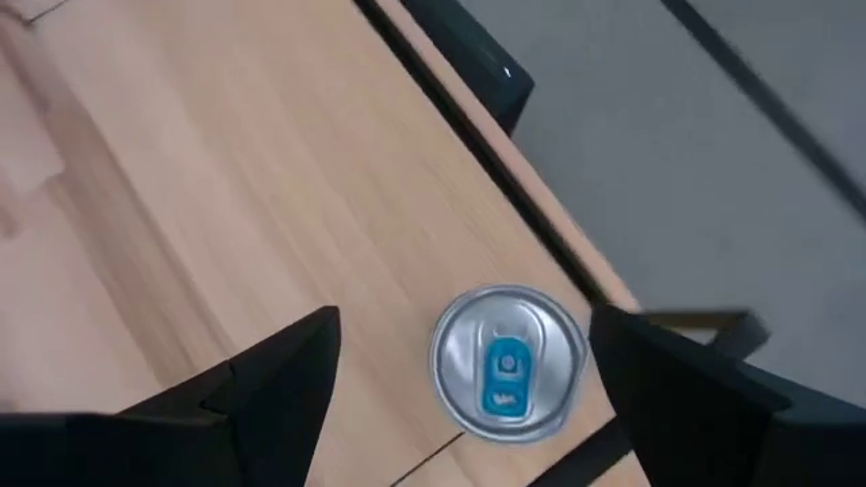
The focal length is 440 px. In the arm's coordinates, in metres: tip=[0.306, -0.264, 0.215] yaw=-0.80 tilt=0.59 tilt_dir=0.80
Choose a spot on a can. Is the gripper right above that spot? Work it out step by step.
Can: pixel (509, 351)
Spot straight below the gripper: (461, 327)
Error right in the picture ≈ 0.016 m
Error up in the picture ≈ -0.008 m
Picture right, in the arm's axes = (cos(yaw), sin(yaw)) = (cos(-0.80), sin(-0.80)) = (0.697, -0.717)
Picture up, in the arm's axes = (-sin(yaw), cos(yaw)) = (0.717, 0.697)
Move = error right × picture right + error up × picture up = 0.016 × (0.697, -0.717) + (-0.008) × (0.717, 0.697) = (0.005, -0.017) m
Goal = tip + move = (0.306, -0.264) + (0.005, -0.017) = (0.311, -0.281) m
Length of the move = √(0.005² + (-0.017)²) = 0.018 m
Lined up (within 0.02 m)? 0.018 < 0.02, so yes
